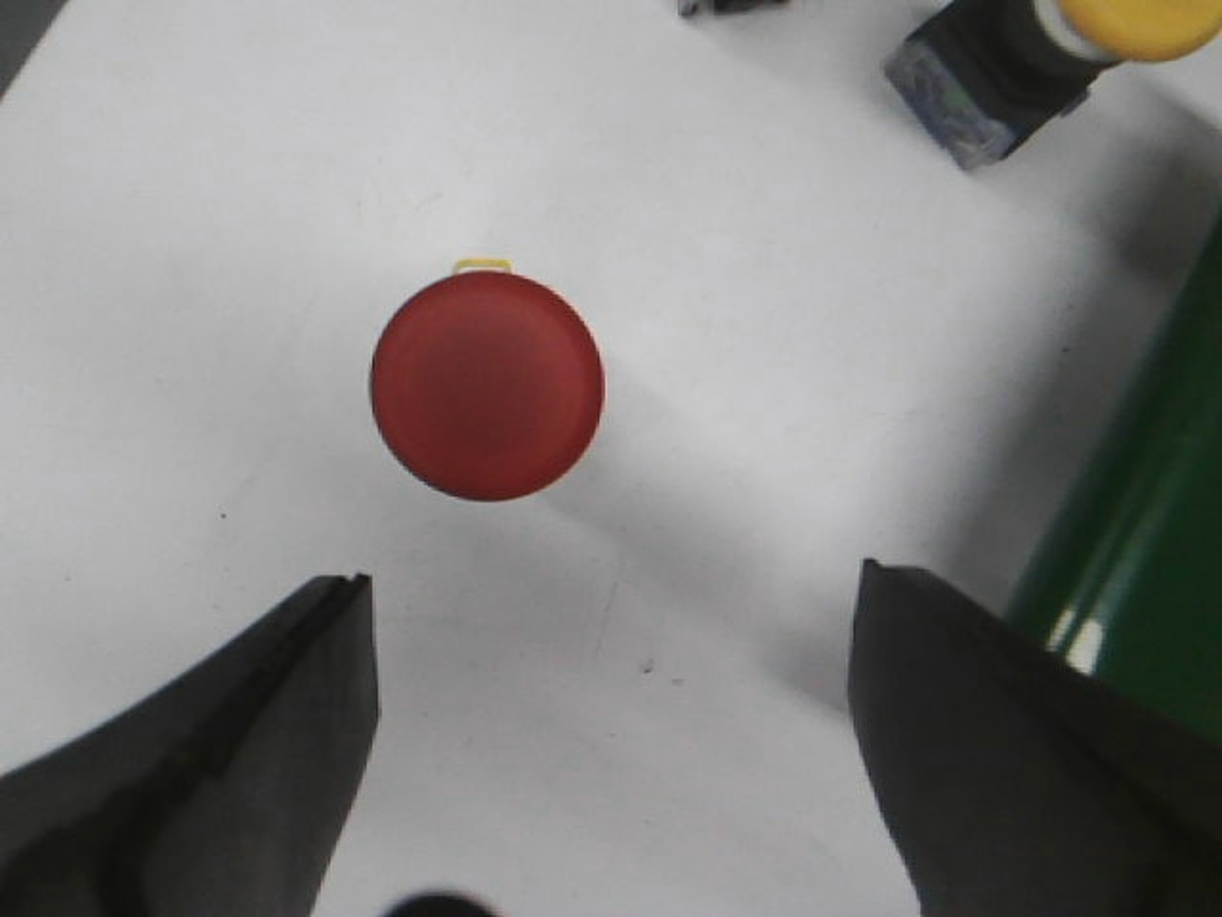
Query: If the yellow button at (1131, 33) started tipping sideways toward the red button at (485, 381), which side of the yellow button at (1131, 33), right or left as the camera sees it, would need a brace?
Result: left
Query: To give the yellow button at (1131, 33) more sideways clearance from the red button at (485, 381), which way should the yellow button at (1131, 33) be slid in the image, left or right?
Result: right
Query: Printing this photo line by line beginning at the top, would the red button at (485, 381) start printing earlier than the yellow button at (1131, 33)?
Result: no
